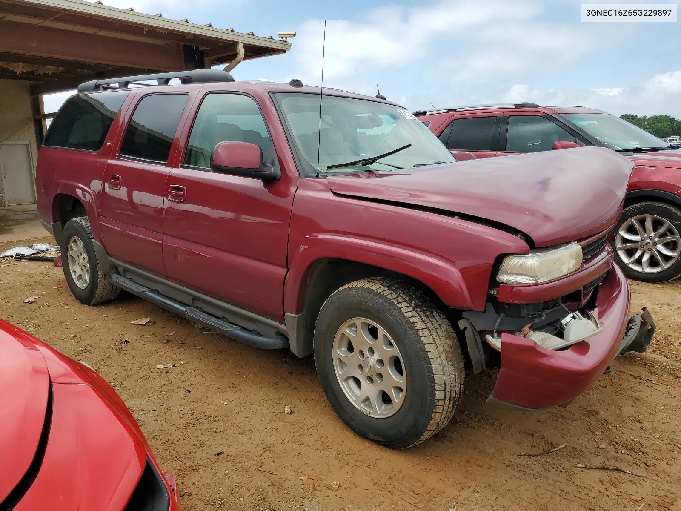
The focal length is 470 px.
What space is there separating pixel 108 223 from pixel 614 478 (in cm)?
389

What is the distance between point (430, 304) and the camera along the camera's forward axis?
2254 mm

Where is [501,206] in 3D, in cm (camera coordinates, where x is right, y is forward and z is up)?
(69, 202, 21)

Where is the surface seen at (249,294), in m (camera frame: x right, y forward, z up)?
(-0.55, 2.87, -0.24)

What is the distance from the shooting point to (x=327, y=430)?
2590 millimetres

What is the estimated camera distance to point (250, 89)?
117 inches

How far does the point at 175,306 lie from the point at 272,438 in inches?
53.5

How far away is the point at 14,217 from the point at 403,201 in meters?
11.9

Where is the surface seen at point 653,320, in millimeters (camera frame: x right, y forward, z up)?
(2677, 4020, -551)

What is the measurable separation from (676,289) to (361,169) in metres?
4.12

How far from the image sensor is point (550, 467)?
230 cm

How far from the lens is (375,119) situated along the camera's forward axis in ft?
10.7

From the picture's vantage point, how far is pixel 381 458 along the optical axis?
2.36m

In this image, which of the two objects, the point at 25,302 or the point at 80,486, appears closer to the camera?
the point at 80,486

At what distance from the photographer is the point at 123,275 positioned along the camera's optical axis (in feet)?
13.4

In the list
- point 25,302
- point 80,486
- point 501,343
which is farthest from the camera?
point 25,302

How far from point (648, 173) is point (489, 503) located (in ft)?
14.9

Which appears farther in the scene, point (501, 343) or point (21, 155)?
point (21, 155)

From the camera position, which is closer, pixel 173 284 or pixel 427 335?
pixel 427 335

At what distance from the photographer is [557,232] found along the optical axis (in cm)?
199

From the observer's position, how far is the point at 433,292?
2359 mm

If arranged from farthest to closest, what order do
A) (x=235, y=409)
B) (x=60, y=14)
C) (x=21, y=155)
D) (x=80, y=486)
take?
(x=21, y=155) → (x=60, y=14) → (x=235, y=409) → (x=80, y=486)

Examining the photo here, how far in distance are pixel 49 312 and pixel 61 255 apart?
1.97 ft
